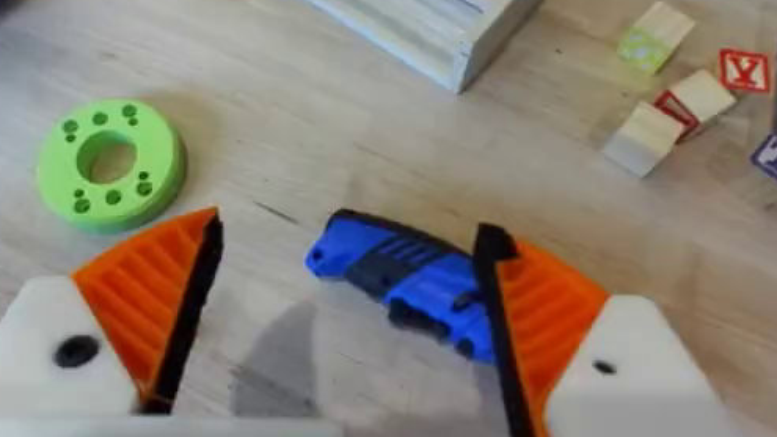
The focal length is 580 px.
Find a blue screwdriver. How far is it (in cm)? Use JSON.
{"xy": [405, 280], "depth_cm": 31.0}
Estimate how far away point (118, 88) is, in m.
0.401
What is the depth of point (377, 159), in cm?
37.7
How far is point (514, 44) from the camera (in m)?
0.409
